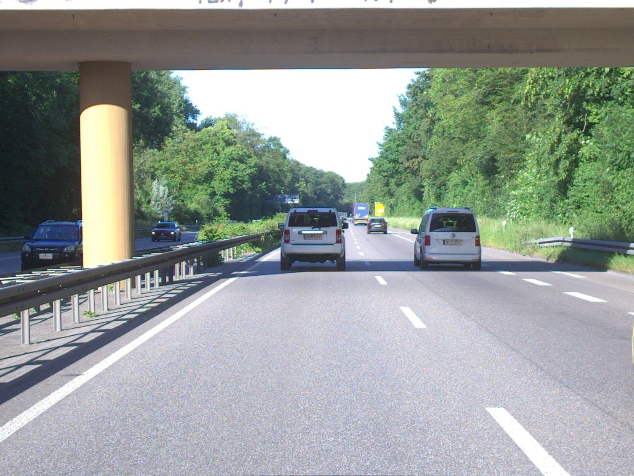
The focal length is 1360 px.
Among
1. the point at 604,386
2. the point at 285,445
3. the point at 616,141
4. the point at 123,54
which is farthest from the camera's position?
the point at 616,141

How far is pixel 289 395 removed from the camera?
38.0 ft

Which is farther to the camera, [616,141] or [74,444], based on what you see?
[616,141]

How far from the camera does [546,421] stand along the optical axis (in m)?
10.1

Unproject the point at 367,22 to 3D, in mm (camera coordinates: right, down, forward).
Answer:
(1003, -4293, 27222)

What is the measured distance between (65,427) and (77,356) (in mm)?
4982

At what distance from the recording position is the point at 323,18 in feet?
88.2

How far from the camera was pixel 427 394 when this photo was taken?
38.1ft

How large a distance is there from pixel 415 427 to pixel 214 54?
18.8 meters

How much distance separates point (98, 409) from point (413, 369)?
13.1ft

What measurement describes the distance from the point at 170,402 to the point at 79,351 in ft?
14.5

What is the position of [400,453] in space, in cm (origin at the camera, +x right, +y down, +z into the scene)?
(54, 139, 880)

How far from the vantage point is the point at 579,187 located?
64.2m

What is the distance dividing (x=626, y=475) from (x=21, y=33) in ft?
70.0

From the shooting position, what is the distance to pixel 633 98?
58.8 meters

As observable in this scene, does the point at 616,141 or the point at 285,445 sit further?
the point at 616,141

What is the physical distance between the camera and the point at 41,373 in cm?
1308

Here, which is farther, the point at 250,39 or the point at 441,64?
the point at 441,64

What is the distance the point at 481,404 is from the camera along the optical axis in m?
11.0

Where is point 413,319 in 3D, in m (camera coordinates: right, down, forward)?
(1.43, 1.19, 19.99)

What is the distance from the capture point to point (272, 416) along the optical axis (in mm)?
10279

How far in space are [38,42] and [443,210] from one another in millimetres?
14982

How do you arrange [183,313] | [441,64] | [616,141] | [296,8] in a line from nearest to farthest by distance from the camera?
[183,313]
[296,8]
[441,64]
[616,141]
